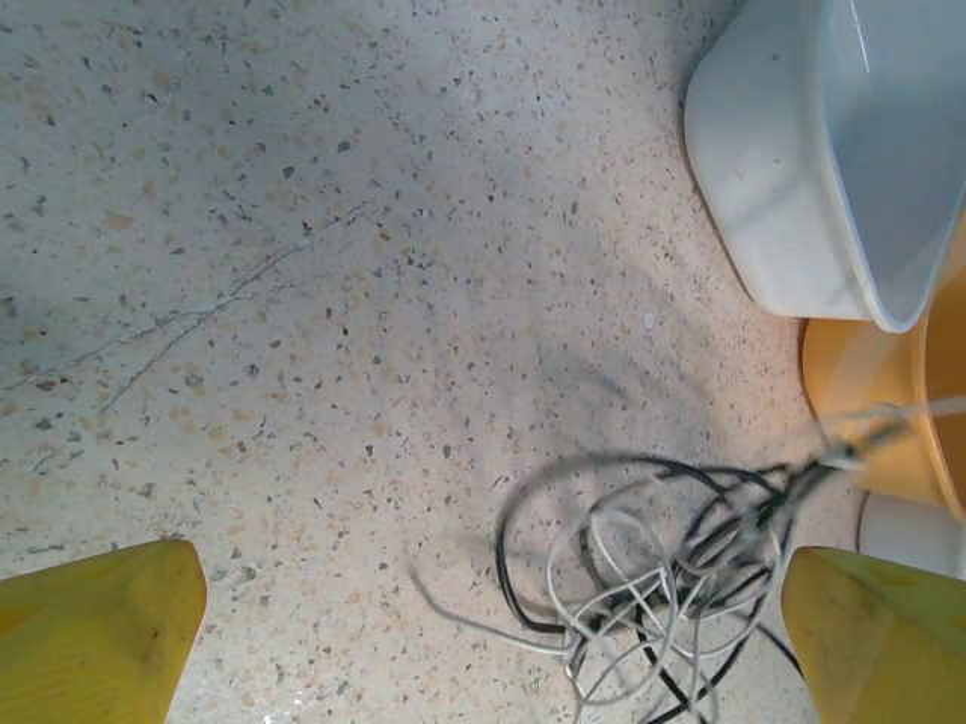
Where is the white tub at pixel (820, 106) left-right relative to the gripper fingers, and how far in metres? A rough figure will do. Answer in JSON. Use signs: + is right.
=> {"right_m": 0.12}
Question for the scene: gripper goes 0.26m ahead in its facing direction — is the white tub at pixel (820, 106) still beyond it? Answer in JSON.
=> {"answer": false}
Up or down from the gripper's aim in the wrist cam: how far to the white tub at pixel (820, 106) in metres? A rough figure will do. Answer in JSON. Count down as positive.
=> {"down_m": -0.06}
